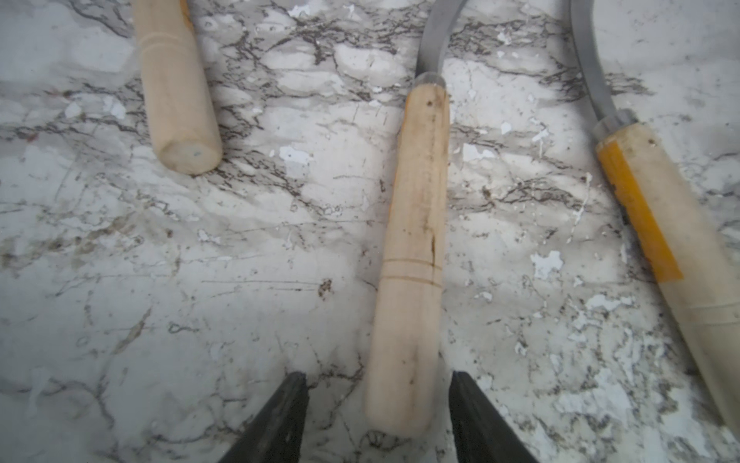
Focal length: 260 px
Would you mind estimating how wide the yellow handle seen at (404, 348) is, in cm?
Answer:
2.2 cm.
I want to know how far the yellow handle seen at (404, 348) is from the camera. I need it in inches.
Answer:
3.5 in.
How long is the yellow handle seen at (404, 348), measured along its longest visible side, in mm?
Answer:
128 mm.
